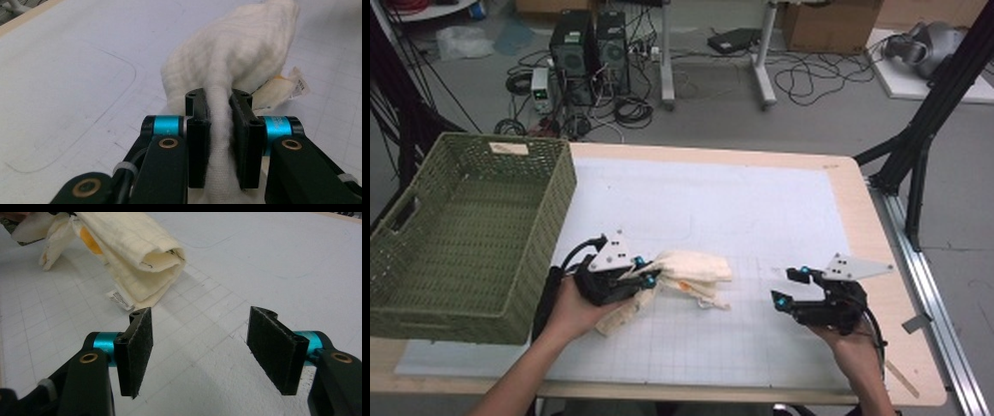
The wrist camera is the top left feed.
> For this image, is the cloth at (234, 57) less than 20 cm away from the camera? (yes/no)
yes
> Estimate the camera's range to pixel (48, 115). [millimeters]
227 mm
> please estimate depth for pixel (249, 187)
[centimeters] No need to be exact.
8 cm
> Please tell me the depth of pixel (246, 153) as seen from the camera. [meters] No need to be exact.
0.08 m
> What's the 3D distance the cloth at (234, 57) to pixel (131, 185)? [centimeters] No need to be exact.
9 cm
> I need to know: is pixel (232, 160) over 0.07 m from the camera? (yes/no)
yes
